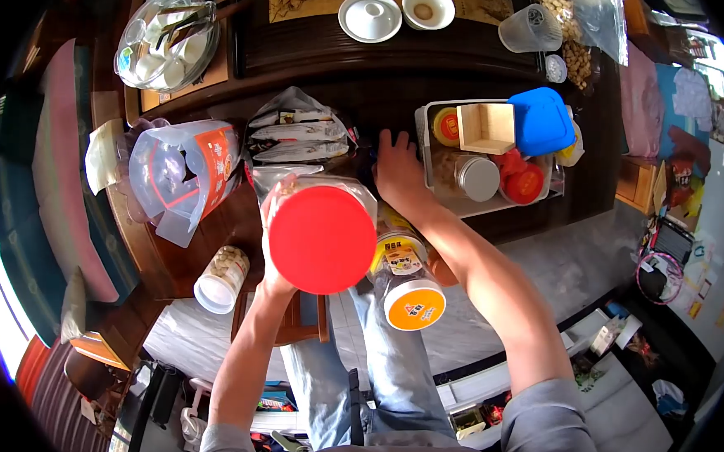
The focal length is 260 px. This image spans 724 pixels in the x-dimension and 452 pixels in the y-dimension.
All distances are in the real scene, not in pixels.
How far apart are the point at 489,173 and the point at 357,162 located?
0.743 ft

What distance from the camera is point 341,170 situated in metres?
0.41

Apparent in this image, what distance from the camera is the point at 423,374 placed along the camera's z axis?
0.53 meters

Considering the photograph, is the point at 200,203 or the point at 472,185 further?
the point at 472,185

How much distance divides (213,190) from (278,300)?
0.18m

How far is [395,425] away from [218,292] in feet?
1.56

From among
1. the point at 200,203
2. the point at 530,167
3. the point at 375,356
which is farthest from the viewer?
the point at 375,356

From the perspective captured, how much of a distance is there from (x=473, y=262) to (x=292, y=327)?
1.832 feet

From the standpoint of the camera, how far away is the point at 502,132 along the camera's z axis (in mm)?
356

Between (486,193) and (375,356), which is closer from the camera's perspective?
(486,193)

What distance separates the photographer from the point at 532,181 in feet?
1.31

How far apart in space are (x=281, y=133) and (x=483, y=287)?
372 millimetres

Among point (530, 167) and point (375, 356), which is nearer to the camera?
point (530, 167)

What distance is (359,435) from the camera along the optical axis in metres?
0.38

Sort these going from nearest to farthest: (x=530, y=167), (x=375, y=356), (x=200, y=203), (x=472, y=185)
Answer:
(x=200, y=203) → (x=472, y=185) → (x=530, y=167) → (x=375, y=356)

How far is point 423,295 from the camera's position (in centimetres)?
27.4

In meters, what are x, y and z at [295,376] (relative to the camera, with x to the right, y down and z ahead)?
(-0.192, 0.429, 0.617)

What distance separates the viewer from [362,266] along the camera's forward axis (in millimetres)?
208

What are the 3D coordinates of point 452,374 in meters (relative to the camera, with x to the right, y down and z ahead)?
(0.788, 1.340, 1.891)

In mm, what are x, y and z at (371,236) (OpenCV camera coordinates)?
(8, 9, 209)

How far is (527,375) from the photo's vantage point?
18.8cm

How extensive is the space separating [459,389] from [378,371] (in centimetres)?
154.4

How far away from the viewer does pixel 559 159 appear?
479 millimetres
